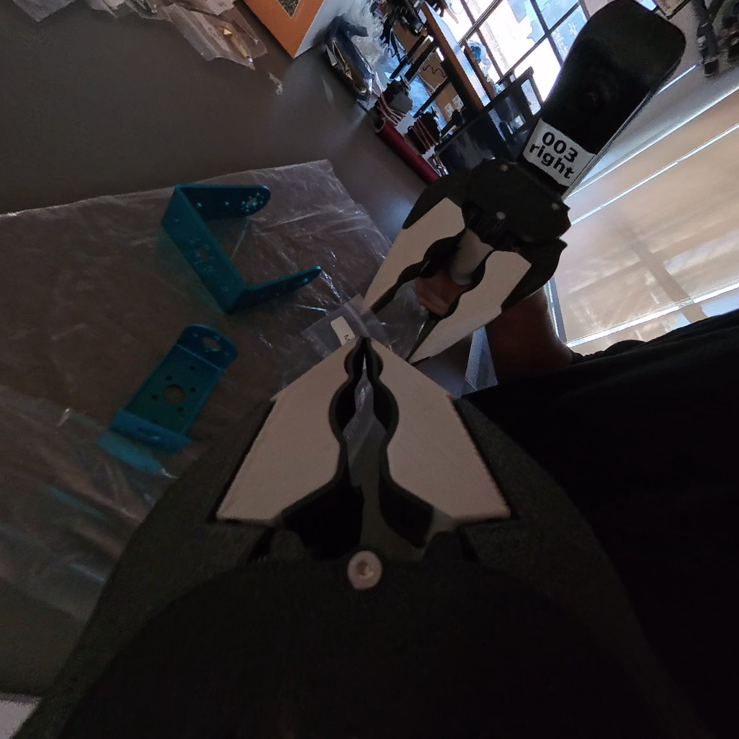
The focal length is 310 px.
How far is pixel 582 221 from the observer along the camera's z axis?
11.920 feet

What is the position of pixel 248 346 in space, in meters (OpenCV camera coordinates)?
(-0.064, -0.012, 0.163)

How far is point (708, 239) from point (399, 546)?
325.5 cm

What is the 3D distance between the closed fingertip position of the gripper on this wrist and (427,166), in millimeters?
415

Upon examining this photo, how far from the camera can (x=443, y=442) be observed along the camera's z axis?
0.265ft

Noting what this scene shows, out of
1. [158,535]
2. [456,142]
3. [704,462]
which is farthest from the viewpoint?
[456,142]

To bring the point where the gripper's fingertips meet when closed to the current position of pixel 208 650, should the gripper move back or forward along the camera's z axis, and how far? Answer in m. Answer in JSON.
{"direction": "back", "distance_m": 0.110}

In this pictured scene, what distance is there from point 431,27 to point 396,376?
241.6 cm

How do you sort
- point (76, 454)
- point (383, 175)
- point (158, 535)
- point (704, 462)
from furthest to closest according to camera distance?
point (383, 175), point (704, 462), point (76, 454), point (158, 535)

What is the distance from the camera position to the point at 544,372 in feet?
1.155

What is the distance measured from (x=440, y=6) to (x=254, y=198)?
4.103 metres

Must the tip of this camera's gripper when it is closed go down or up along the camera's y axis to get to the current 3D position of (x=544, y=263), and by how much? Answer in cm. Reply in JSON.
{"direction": "up", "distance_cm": 5.2}

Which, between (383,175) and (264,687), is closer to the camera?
(264,687)

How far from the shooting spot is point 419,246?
186 mm

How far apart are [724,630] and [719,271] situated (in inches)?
110.95

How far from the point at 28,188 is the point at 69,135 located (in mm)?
38

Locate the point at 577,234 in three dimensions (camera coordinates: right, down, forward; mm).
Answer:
(2354, -1522, 3509)

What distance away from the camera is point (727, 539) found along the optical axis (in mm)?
162

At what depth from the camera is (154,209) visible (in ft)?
0.501

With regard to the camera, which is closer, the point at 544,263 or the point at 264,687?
the point at 264,687

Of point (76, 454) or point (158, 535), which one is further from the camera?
point (76, 454)

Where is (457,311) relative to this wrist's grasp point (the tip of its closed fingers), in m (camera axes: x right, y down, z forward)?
(0.050, -0.018, 0.023)

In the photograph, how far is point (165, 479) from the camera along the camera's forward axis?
0.118 meters

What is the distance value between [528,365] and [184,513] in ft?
1.217

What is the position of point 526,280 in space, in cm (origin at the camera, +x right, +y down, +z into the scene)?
(9.5, -5.4, 18.9)

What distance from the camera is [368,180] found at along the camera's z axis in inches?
13.26

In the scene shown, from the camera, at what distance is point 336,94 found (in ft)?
1.179
